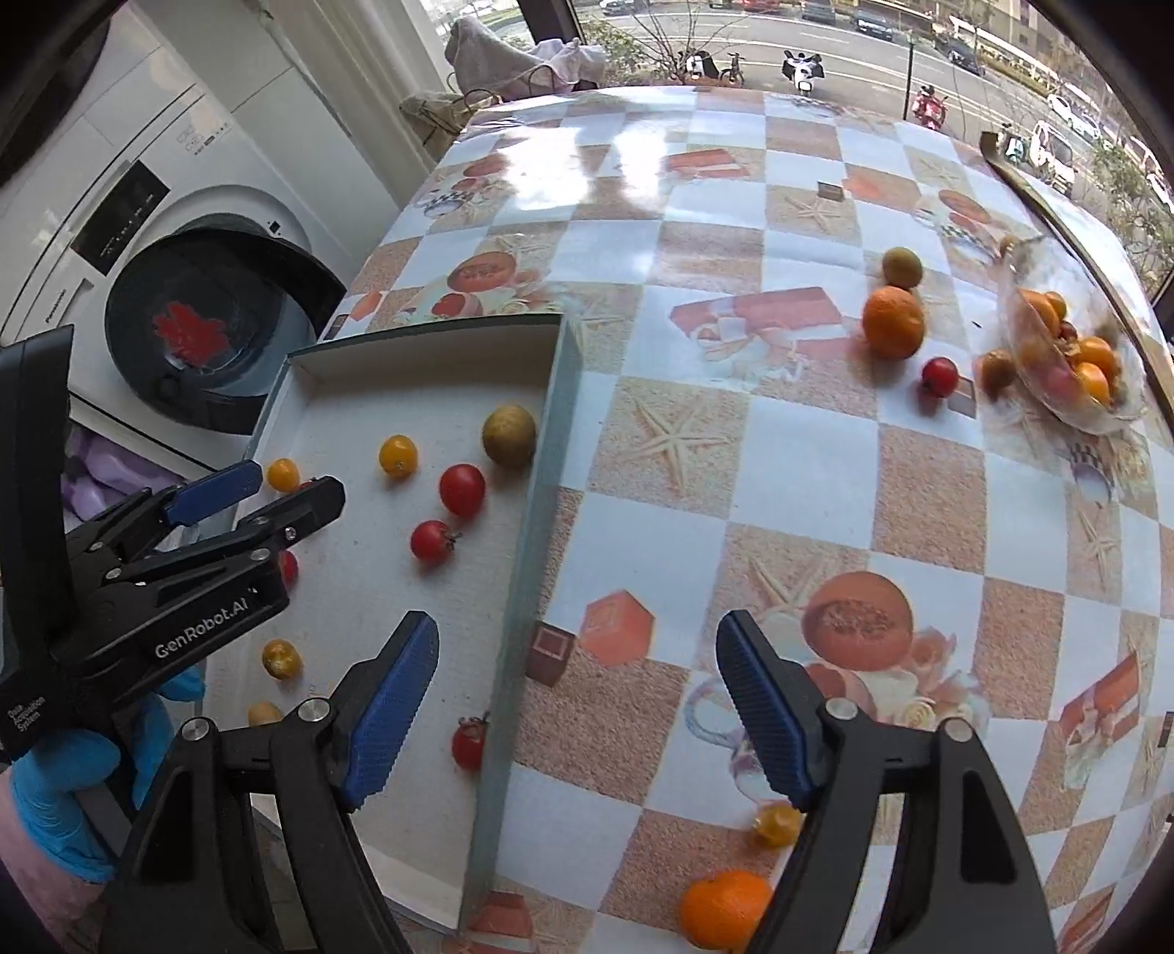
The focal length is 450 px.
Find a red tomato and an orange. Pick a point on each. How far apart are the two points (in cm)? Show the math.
Red tomato: pixel (462, 485), depth ≈ 19.8 cm
Orange: pixel (890, 319), depth ≈ 16.2 cm
Gap in the image plane ≈ 21.4 cm
Depth gap = 19.8 - 16.2 = 3.6 cm
Total distance = sqrt(gap in the image plane^2 + depth gap^2) = sqrt(21.4^2 + 3.6^2) = 21.7 cm
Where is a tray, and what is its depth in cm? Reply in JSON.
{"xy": [425, 382], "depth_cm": 25.0}
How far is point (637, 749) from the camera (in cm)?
16.4
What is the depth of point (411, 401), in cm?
24.8
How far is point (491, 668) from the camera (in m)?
0.19
